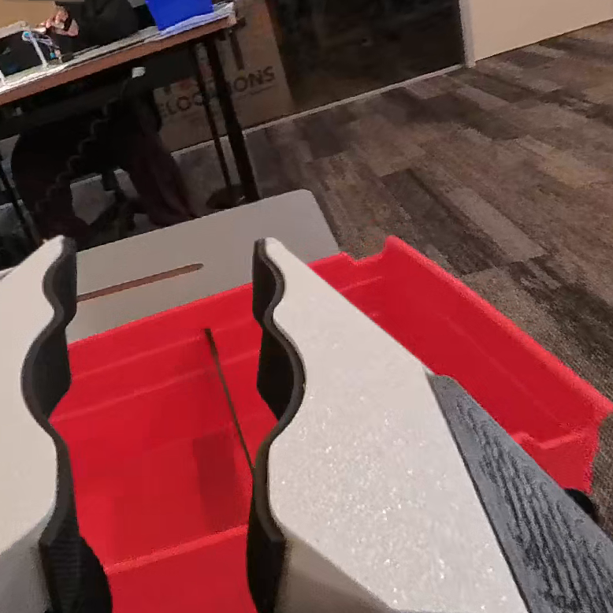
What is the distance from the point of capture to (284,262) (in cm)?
12.4

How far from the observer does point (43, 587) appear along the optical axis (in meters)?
0.068

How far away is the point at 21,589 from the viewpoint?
0.065 m

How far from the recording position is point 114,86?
1.803 meters

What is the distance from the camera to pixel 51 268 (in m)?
0.113

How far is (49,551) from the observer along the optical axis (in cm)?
6.6

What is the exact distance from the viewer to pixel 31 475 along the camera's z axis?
72 mm

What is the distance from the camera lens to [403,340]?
468mm
